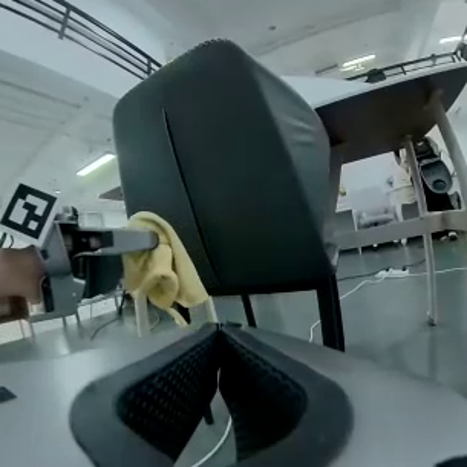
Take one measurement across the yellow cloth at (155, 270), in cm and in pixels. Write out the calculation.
Physical size: about 9.4 cm
Edge pixels: (126, 286), (187, 255)
Apparent size = sqrt((187 - 126)^2 + (286 - 255)^2) = 68 px
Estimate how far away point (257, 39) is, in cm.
584.5
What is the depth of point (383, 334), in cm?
74.2
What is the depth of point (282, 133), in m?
0.315
